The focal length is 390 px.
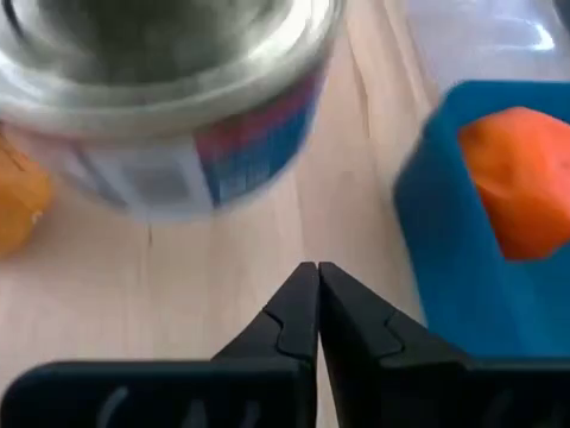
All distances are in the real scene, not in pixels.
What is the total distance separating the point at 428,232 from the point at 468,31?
0.602 feet

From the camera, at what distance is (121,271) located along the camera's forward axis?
6.79 inches

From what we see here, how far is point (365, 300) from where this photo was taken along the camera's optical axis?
80 mm

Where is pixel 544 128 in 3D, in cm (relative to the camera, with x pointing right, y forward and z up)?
(10.7, 15.7, 3.5)

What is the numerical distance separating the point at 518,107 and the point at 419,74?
0.100 m

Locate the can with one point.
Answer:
(133, 95)

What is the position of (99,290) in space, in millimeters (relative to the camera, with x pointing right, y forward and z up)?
(-81, 168, -33)

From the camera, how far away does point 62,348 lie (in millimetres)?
157

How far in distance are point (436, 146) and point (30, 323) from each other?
7.41 inches

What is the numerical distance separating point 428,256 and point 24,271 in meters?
0.183

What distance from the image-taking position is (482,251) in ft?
0.496

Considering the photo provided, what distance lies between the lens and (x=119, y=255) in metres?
0.175

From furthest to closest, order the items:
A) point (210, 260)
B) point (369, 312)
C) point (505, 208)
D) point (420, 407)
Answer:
point (210, 260)
point (505, 208)
point (369, 312)
point (420, 407)

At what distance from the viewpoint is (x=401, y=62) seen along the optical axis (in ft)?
0.839

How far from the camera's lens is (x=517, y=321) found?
0.448 feet

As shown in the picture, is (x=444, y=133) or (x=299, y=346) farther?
(x=444, y=133)

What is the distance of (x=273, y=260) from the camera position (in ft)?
0.616

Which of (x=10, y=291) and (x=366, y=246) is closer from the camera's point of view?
(x=10, y=291)
